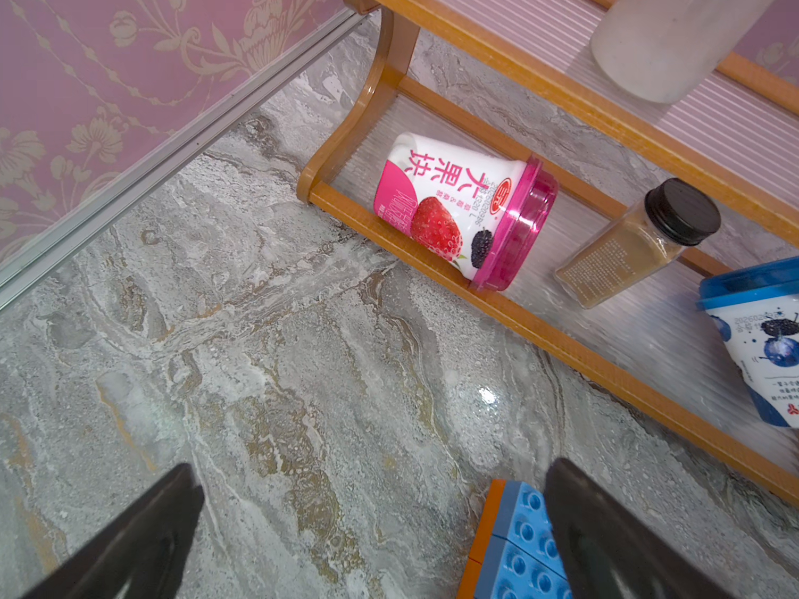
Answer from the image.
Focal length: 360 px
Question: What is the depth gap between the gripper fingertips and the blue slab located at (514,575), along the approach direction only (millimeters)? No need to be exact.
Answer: 43 mm more.

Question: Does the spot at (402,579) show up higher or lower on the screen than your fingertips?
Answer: The spot at (402,579) is lower in the picture.

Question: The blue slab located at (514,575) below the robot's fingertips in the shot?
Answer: Yes.

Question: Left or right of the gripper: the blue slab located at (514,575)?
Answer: The blue slab located at (514,575)? right.

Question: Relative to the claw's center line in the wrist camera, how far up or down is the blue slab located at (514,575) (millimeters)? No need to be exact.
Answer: That's 138 mm down, gripper frame.

